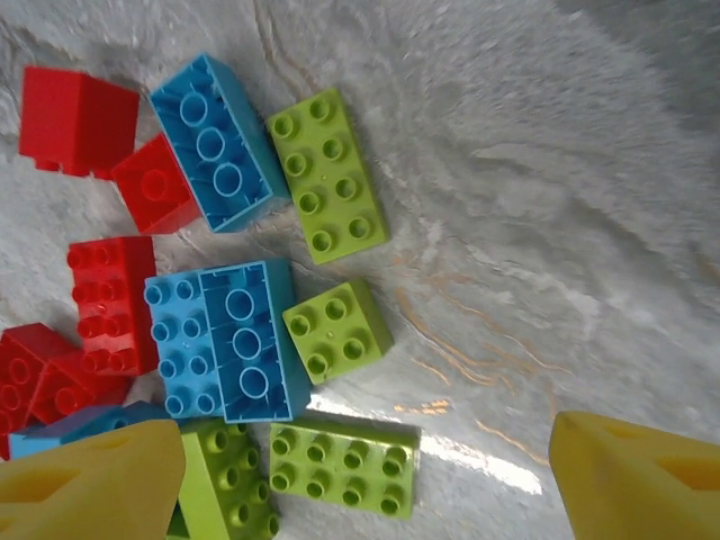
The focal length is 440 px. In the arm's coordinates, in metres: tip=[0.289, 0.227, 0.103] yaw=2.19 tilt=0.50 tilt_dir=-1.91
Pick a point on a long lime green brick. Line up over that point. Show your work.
Long lime green brick: at (343, 467)
Spot straight below the gripper: (431, 349)
Gap right in the image: about -0.034 m
Gap up in the image: about -0.047 m
Image right, in the arm's axes = (cos(yaw), sin(yaw)) = (cos(2.19), sin(2.19)) = (-0.580, 0.814)
Image up, in the arm's axes = (-sin(yaw), cos(yaw)) = (-0.814, -0.580)
Move = gap right * image right + gap up * image up = -0.034 * (-0.580, 0.814) + (-0.047) * (-0.814, -0.580) = (0.058, 0.000) m
Target = tip + move = (0.289, 0.227) + (0.058, 0.000) = (0.347, 0.227) m
Length of the move = sqrt(0.058^2 + 0.000^2) = 0.058 m
Lined up to begin with (within 0.02 m)? 0.058 >= 0.02, so no
